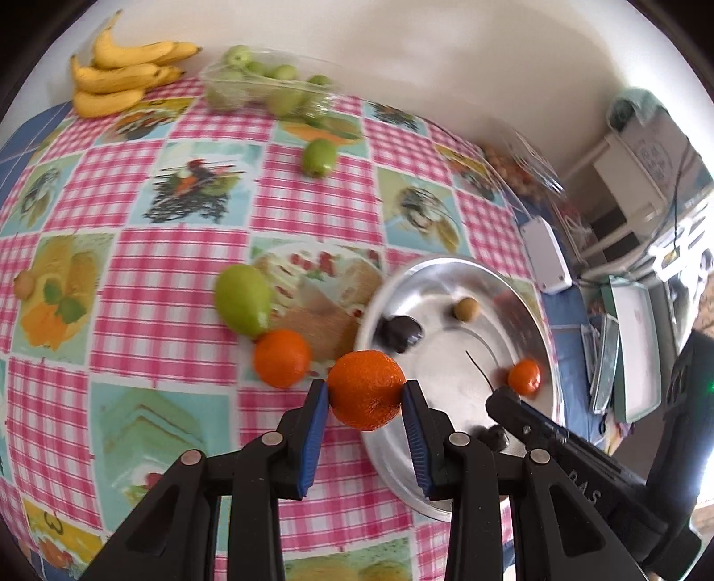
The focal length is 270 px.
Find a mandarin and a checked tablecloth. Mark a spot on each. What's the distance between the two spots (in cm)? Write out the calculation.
Mandarin: pixel (366, 390), depth ≈ 11.3 cm
Checked tablecloth: pixel (174, 286), depth ≈ 16.9 cm
Gap across the image ≈ 15.1 cm
Depth gap = 16.9 - 11.3 = 5.6 cm
Distance = √(gap across the image² + depth gap²) = √(15.1² + 5.6²) = 16.1 cm
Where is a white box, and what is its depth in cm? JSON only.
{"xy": [546, 254], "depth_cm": 33.4}
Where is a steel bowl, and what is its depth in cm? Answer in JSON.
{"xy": [445, 365], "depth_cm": 23.3}
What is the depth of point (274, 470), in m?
0.07
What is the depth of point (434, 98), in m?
0.36
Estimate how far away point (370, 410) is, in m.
0.11
